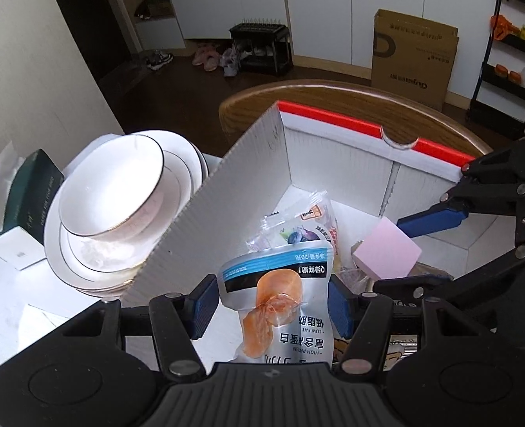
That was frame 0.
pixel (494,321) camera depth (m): 0.088
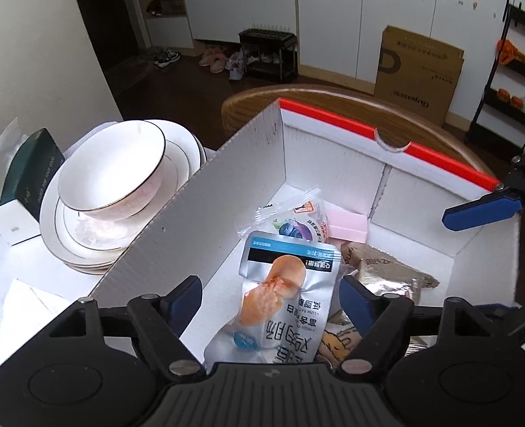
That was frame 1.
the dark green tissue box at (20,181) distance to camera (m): 0.270
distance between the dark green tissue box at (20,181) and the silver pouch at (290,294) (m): 0.342
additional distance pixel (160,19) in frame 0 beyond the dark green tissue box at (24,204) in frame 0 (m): 1.745
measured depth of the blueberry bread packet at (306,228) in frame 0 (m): 0.226
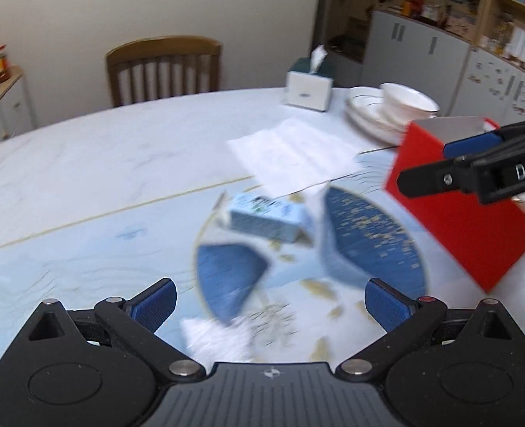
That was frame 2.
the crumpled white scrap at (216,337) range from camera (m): 0.200
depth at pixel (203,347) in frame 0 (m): 0.230
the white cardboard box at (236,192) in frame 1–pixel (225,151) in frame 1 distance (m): 0.043
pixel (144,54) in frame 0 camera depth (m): 2.383
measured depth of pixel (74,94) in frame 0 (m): 0.897
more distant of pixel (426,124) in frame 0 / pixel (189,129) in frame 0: pixel (189,129) in frame 0
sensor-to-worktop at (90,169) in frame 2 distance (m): 0.368
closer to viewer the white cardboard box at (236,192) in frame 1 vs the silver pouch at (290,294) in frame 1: silver pouch
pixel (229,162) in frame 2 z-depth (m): 0.400
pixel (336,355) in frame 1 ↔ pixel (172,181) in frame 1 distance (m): 0.223
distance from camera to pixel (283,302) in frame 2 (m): 0.253
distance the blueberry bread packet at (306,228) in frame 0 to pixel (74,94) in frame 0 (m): 1.120
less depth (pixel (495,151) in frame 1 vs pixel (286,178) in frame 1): pixel (286,178) in frame 1
